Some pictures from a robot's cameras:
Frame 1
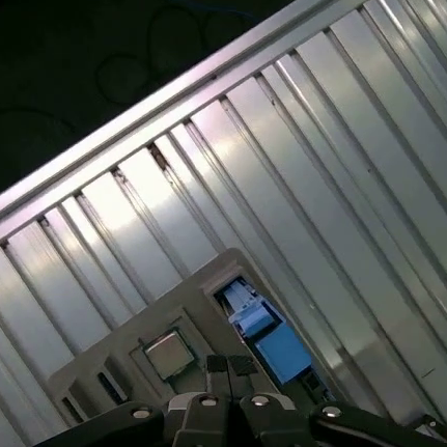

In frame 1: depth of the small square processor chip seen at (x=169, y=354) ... 35.2 cm
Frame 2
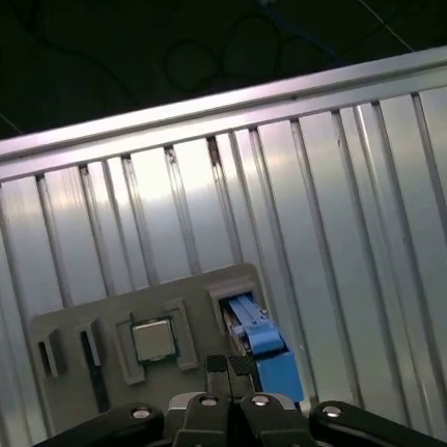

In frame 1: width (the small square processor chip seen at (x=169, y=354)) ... 3.3 cm
